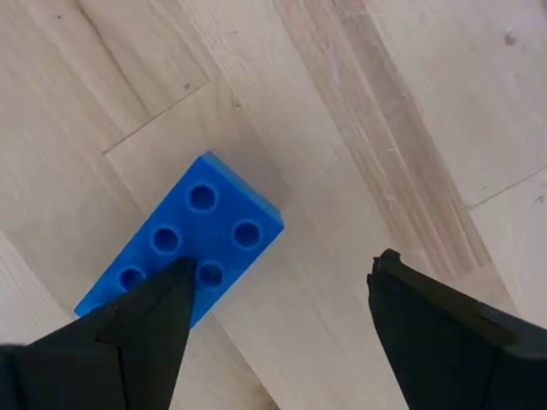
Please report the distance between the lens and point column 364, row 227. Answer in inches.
4.9 inches

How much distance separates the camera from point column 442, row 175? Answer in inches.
4.8 inches

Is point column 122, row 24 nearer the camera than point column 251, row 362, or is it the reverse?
point column 122, row 24

